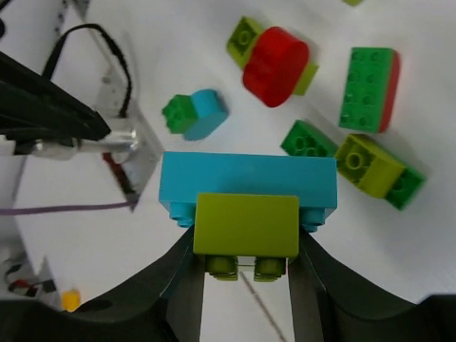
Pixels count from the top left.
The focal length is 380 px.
the yellow-green brick seen at (246,224) real width	1.9 centimeters
object length the yellow-green brick seen at (246,224)	3.2 centimeters
the cyan brick seen at (249,180) depth value	13.4 centimeters
